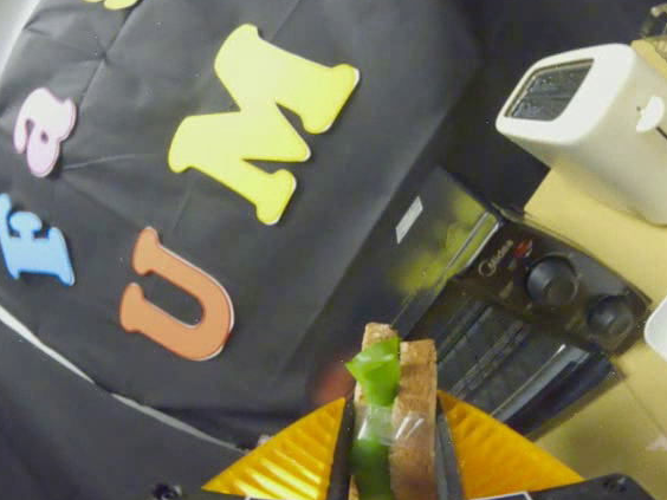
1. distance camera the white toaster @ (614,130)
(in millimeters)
219 mm
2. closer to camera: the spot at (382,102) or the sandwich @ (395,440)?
the sandwich @ (395,440)
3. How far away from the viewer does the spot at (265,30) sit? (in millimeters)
591 mm
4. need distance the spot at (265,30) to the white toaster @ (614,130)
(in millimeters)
624 mm
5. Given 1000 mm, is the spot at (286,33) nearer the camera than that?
yes
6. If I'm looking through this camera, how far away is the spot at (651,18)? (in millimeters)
397 mm
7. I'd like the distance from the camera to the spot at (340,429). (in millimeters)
113 mm
